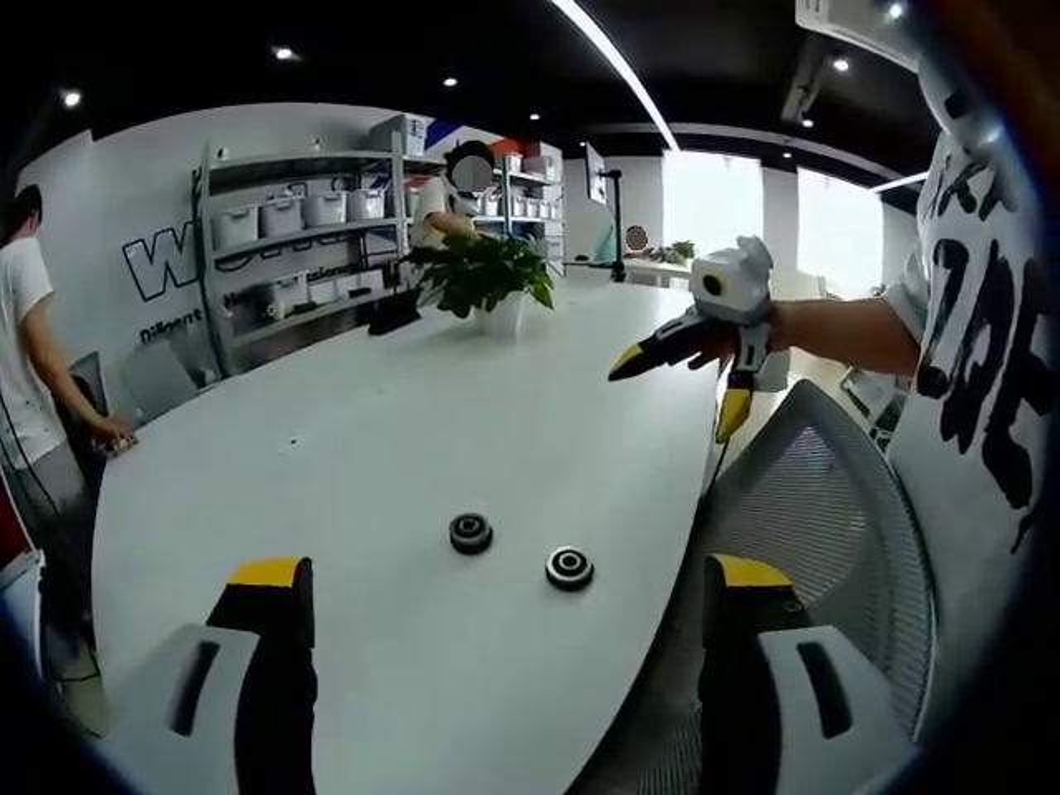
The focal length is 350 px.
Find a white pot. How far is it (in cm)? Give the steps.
Location: (499, 323)
Edges: (476, 315), (520, 315)
Span in pixels = 520 − 476 = 44 px
Real span ≈ 12.6 cm
Distance = focal length × real span ÷ span in pixels = 350 × 12.6 ÷ 44 = 100.2 cm
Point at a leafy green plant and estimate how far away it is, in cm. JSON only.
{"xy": [476, 272], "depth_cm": 85.7}
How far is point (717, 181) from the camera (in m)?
3.788
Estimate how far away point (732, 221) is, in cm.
392.0
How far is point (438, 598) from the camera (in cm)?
27.6
